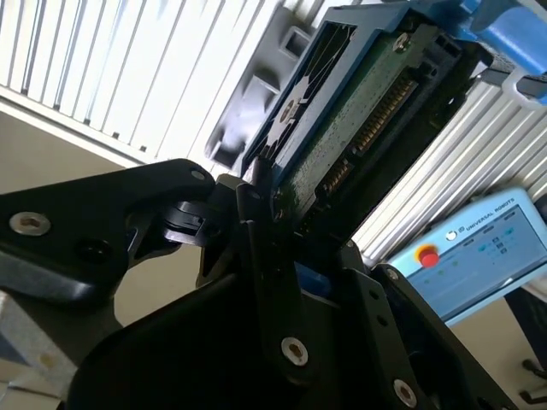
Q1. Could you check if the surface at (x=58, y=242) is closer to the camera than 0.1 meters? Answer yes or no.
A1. Yes.

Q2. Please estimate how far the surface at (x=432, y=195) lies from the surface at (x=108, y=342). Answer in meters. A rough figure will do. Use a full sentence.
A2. Going straight from the surface at (x=432, y=195) to the surface at (x=108, y=342) covers 0.55 meters.

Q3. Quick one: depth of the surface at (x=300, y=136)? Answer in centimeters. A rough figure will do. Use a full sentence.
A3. In this image, the depth of the surface at (x=300, y=136) is roughly 13 centimeters.

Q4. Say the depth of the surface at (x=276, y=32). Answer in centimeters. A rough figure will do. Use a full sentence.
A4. The camera sees the surface at (x=276, y=32) at a depth of 41 centimeters.

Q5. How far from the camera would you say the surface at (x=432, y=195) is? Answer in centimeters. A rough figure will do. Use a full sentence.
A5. Measured from the camera, the surface at (x=432, y=195) is 53 centimeters away.

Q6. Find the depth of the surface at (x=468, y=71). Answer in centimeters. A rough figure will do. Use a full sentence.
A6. Measured from the camera, the surface at (x=468, y=71) is 9 centimeters away.

